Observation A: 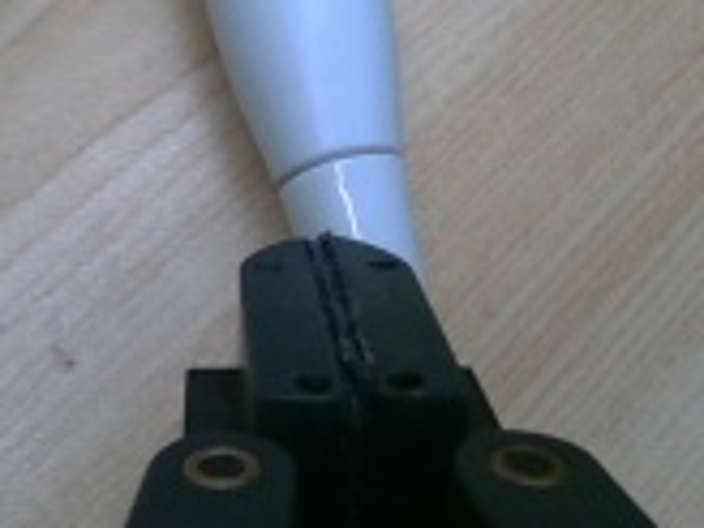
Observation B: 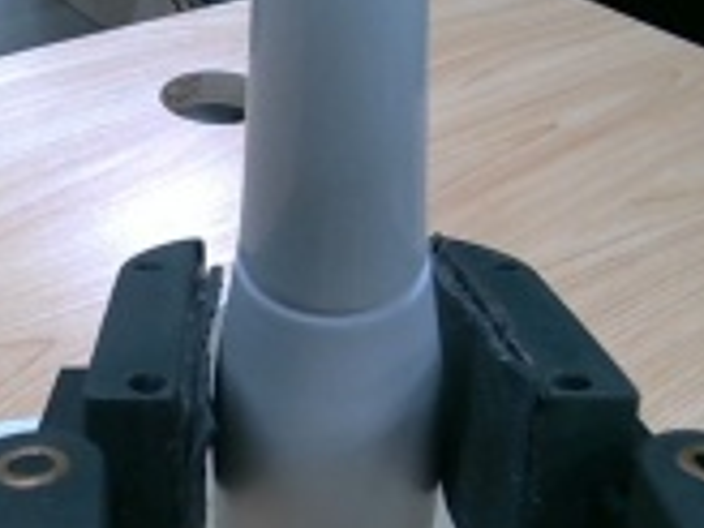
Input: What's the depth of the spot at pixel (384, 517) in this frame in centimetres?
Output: about 9.4 centimetres
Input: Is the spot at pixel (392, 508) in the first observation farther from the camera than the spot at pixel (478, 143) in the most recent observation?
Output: no
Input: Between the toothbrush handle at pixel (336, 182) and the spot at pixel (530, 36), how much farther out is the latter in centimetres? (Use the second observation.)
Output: about 41.4 centimetres
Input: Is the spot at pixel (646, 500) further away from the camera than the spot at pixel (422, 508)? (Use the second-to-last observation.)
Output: yes
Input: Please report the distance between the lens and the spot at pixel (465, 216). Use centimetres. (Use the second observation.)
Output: about 35.7 centimetres
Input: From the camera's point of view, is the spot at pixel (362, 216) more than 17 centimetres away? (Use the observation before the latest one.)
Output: no
